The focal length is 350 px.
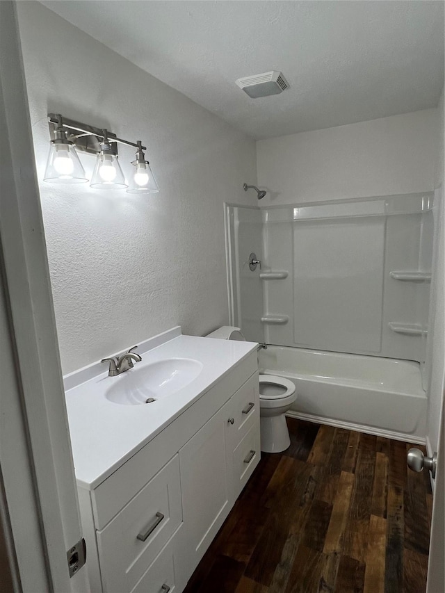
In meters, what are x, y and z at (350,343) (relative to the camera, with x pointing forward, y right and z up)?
(3.16, 1.16, -0.42)

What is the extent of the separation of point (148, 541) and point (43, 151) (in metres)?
1.44

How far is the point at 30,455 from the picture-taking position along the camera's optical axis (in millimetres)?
464

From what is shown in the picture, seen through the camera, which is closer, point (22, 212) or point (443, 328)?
point (22, 212)

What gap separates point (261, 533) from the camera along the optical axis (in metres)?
1.70

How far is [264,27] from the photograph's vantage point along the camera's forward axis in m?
1.50

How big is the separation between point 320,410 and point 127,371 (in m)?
1.65

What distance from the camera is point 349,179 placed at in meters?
2.93

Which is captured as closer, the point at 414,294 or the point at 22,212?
the point at 22,212

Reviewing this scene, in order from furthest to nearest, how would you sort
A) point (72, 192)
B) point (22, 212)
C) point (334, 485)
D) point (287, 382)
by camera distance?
point (287, 382), point (334, 485), point (72, 192), point (22, 212)

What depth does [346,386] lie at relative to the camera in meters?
2.55

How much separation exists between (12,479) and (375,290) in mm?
3017

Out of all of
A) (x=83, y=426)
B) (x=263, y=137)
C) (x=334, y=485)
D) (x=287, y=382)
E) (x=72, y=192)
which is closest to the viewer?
(x=83, y=426)

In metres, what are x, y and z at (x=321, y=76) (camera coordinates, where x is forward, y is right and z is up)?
(1.97, 0.56, 1.24)

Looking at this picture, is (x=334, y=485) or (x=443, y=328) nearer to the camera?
(x=443, y=328)

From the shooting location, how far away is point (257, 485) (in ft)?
6.64

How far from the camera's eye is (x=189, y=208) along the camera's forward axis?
2258mm

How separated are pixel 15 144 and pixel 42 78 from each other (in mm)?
1181

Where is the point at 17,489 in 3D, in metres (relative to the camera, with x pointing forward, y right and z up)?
(0.45, -0.26, -0.25)

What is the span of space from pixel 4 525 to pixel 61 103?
4.87 feet

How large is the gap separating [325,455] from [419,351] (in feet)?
4.12

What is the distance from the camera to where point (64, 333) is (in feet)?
4.79

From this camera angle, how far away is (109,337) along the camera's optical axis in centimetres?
169
